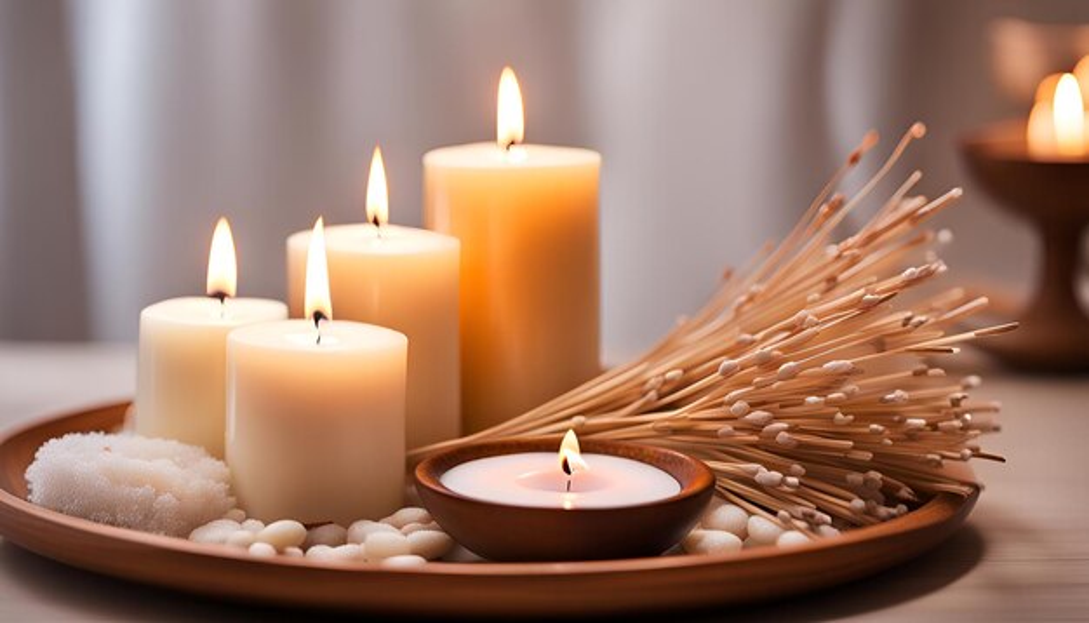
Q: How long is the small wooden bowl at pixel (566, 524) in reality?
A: ~10.3 centimetres
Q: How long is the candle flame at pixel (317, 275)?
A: ~4.2 centimetres
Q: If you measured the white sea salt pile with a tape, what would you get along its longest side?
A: ~7.9 centimetres
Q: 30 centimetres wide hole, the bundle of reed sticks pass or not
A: yes
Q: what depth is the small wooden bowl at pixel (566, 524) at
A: ~87.8 centimetres
